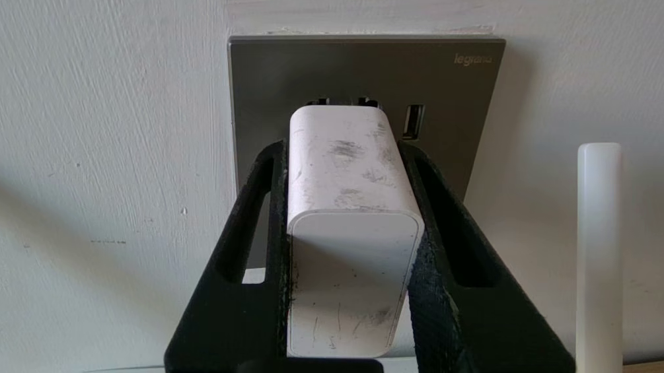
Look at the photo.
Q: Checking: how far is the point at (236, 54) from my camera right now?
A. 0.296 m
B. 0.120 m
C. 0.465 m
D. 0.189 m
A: B. 0.120 m
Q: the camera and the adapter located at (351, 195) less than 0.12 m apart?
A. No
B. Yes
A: B. Yes
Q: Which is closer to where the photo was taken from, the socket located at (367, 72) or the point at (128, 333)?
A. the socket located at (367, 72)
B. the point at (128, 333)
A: A. the socket located at (367, 72)
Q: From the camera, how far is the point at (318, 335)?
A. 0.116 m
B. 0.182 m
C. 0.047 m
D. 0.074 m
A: A. 0.116 m
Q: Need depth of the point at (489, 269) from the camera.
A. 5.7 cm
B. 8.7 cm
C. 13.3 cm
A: B. 8.7 cm
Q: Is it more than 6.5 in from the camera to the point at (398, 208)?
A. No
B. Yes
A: A. No
